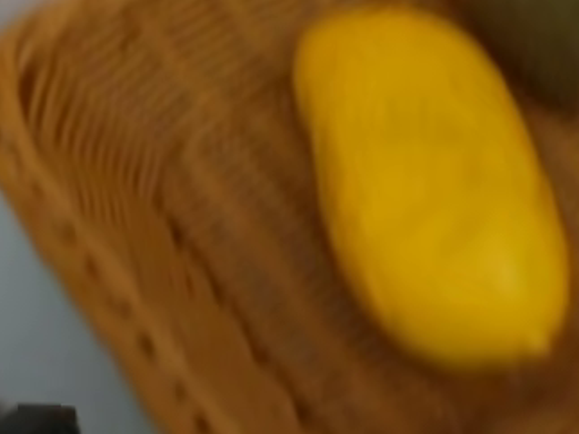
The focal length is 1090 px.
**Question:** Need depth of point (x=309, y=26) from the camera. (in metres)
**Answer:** 0.339 metres

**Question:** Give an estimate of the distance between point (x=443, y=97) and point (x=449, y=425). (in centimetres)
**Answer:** 9.1 centimetres

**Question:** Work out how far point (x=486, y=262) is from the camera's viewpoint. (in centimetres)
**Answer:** 26.8 centimetres

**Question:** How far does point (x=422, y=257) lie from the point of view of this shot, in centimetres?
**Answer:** 27.2 centimetres

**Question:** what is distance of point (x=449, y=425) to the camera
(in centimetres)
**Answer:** 30.4 centimetres

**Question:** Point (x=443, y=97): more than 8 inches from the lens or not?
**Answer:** Yes

